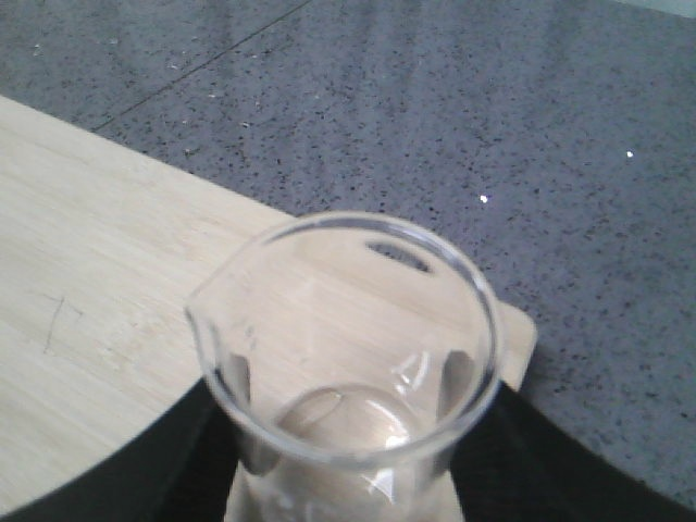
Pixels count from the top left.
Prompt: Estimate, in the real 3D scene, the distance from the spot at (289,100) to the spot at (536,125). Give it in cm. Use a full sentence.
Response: The distance separating the spot at (289,100) and the spot at (536,125) is roughly 12.5 centimeters.

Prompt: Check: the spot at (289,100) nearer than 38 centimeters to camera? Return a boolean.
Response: true

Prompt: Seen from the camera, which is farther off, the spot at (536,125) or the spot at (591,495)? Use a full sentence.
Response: In this photo, of the spot at (536,125) and the spot at (591,495), the more distant one is the spot at (536,125).

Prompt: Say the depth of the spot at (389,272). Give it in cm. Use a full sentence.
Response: The spot at (389,272) sits 16.6 centimeters from the camera.

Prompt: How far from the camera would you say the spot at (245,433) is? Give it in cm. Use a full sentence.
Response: The camera is separated from the spot at (245,433) by 10.5 centimeters.

